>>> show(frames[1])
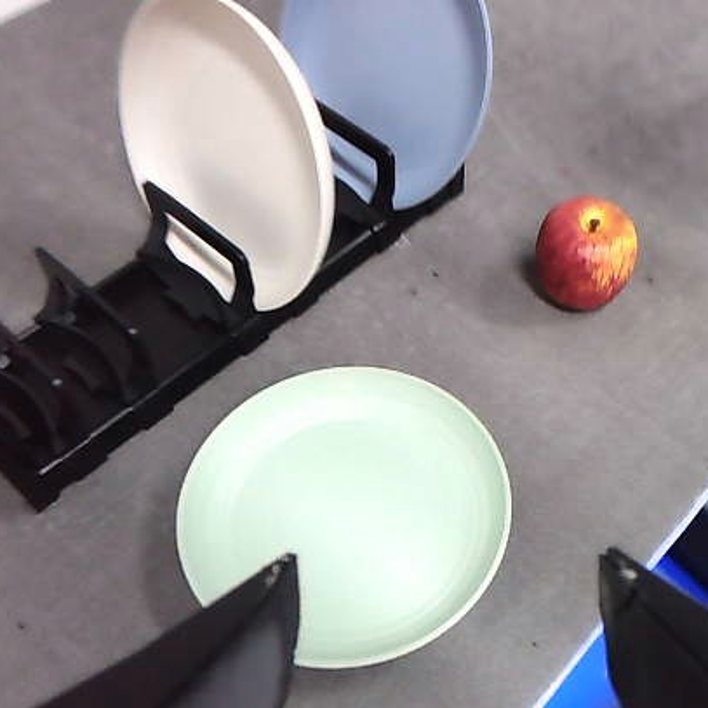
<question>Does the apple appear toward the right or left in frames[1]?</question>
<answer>right</answer>
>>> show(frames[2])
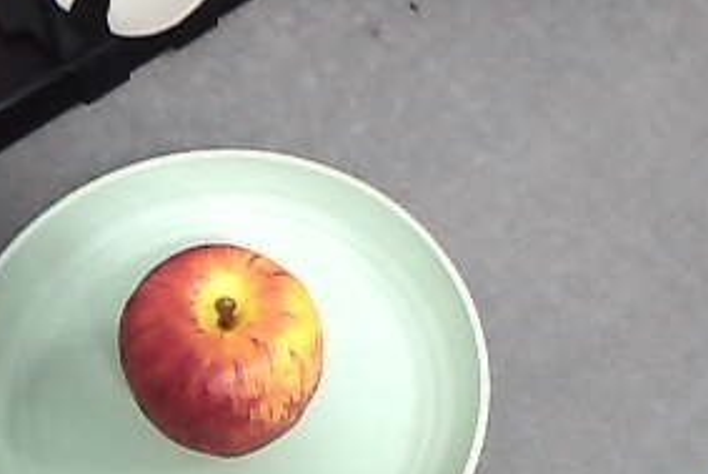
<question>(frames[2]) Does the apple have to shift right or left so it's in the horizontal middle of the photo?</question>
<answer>right</answer>
